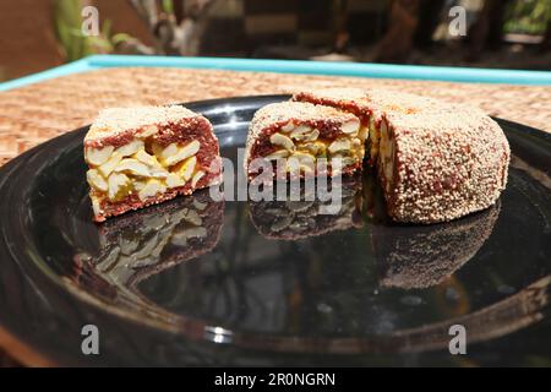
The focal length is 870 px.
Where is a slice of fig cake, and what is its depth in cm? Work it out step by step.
Pixel: (148, 157)
Opposite edges: (87, 173), (217, 139)
Apparent span = √((217 - 87)² + (173 - 139)²) = 134 px
Physical span ≈ 5.5 cm
Depth = focal length × physical span / apparent span = 870 × 5.5 / 134 = 35.7 cm
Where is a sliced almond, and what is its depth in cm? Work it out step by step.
Pixel: (179, 153)
Opposite edges: (163, 159), (200, 145)
Apparent span = √((200 - 163)² + (159 - 145)²) = 40 px
Physical span ≈ 1.7 cm
Depth = focal length × physical span / apparent span = 870 × 1.7 / 40 = 37.0 cm
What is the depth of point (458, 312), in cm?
28.0
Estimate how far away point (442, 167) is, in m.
0.34
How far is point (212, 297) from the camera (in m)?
0.29
